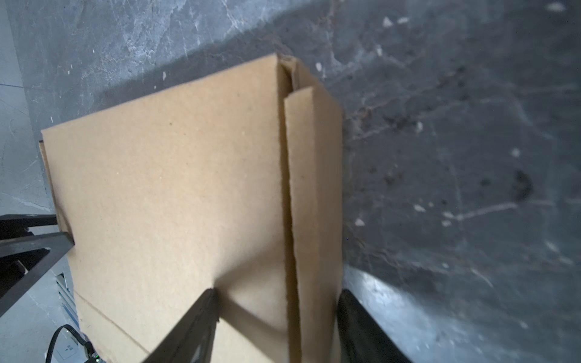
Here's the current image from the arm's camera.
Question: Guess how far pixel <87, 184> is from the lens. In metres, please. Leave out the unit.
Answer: 0.159

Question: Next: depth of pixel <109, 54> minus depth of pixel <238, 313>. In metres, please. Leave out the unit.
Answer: 0.118

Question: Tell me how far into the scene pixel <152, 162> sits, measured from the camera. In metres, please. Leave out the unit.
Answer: 0.106

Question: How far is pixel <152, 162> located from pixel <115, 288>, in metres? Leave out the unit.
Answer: 0.122

